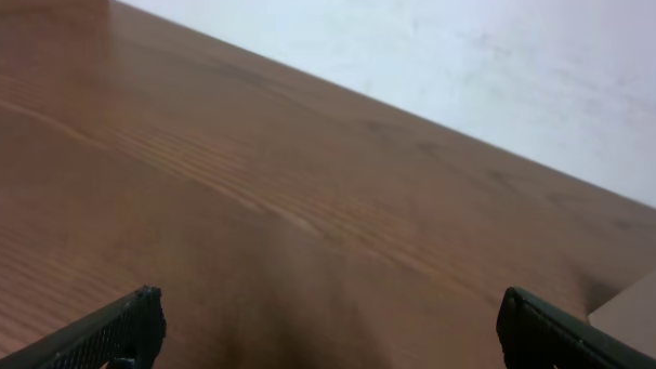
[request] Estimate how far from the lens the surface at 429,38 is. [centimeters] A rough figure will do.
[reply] Approximately 53 centimeters.
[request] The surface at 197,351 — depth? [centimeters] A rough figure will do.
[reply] It's 22 centimeters away.
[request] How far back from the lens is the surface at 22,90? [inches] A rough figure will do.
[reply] 14 inches from the camera.
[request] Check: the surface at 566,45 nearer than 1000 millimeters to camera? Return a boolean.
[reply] true
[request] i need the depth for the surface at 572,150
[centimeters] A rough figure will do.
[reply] That's 57 centimeters.
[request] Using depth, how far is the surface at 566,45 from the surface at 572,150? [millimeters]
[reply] Roughly 171 millimeters.
